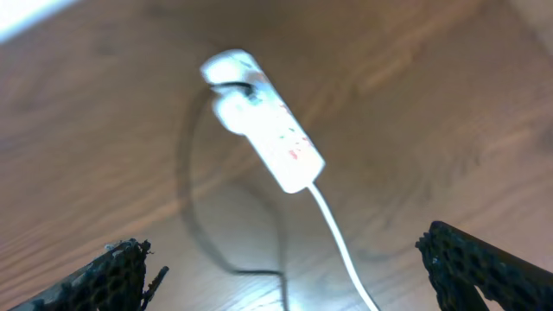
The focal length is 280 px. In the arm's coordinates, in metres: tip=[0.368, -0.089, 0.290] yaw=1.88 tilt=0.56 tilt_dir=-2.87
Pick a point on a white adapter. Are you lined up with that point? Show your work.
White adapter: pixel (254, 115)
Where the gripper would land: (269, 208)
Gap right in the image ≈ -0.019 m
Gap up in the image ≈ 0.116 m
Image right, in the arm's axes = (cos(yaw), sin(yaw)) = (cos(1.88), sin(1.88)) = (-0.304, 0.953)
Image up, in the arm's axes = (-sin(yaw), cos(yaw)) = (-0.953, -0.304)
Move = gap right × image right + gap up × image up = -0.019 × (-0.304, 0.953) + 0.116 × (-0.953, -0.304) = (-0.105, -0.053) m
Target = tip + move = (0.368, -0.089) + (-0.105, -0.053) = (0.263, -0.142) m
Length of the move = √((-0.105)² + (-0.053)²) = 0.118 m
Lined up (within 0.02 m)? 0.118 ≥ 0.02, so no
